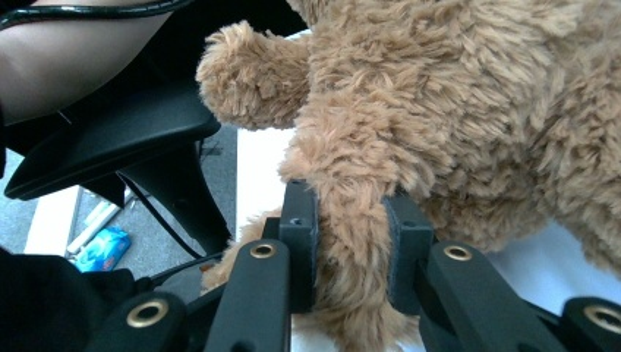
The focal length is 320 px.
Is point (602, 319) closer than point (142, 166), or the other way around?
point (602, 319)

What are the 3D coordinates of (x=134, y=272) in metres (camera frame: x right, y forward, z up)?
(-0.628, 1.128, -0.342)

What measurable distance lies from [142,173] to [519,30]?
376 mm

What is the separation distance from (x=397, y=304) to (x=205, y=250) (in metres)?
0.498

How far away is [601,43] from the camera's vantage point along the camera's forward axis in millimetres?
87

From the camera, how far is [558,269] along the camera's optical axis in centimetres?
17.6

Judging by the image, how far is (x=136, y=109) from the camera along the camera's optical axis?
33.2 cm

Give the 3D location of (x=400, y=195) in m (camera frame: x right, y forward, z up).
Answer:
(0.025, 0.088, -0.006)

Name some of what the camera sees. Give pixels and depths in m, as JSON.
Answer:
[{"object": "furry leg", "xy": [352, 204], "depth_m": 0.086}]

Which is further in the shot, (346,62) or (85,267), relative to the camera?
(85,267)

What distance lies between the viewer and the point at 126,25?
0.938ft

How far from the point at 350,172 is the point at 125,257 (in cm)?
132.9

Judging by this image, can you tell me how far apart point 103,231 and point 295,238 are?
139.2cm

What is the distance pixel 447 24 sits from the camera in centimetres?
8.9

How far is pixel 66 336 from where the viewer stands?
236 mm

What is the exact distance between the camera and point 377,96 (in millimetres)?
95

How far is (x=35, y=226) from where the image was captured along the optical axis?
1.362m

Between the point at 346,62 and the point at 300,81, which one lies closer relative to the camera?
the point at 346,62
